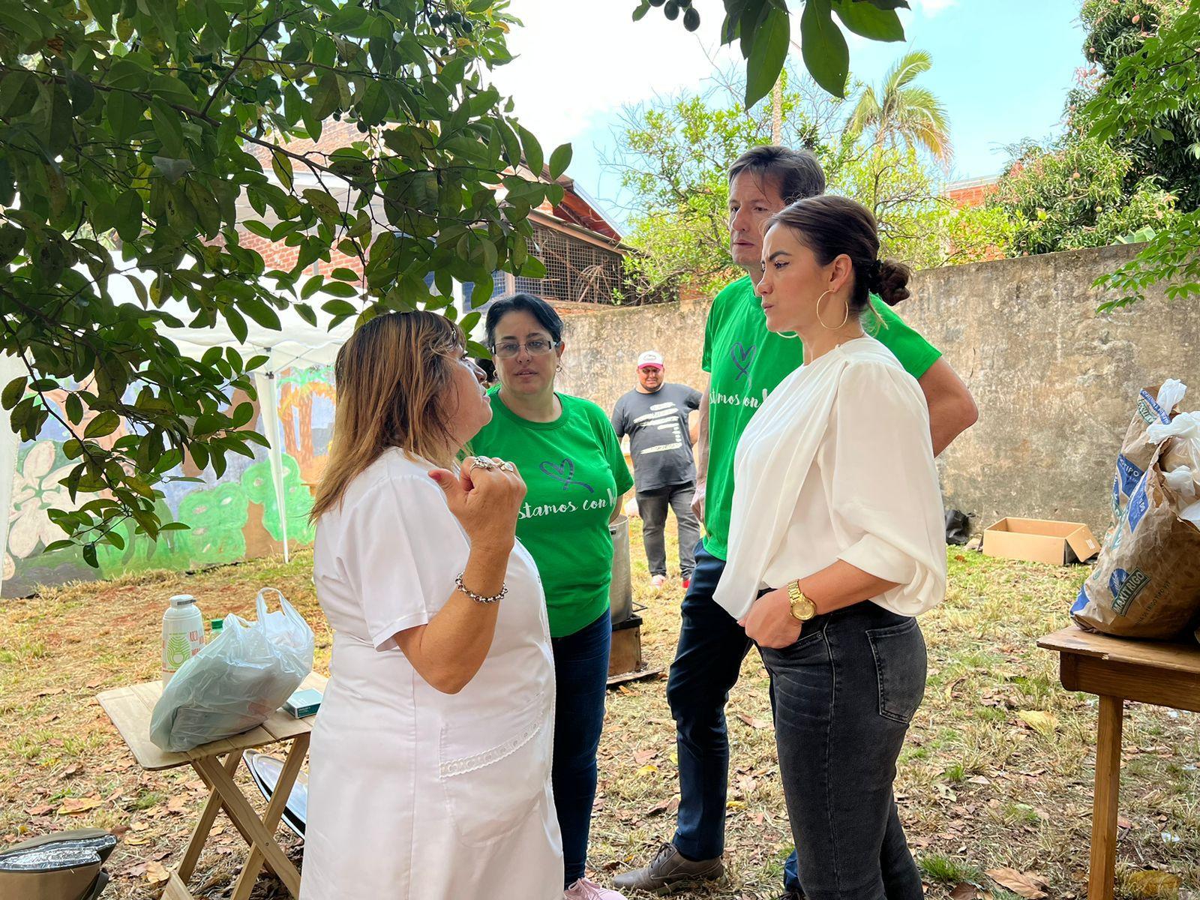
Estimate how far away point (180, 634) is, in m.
3.090
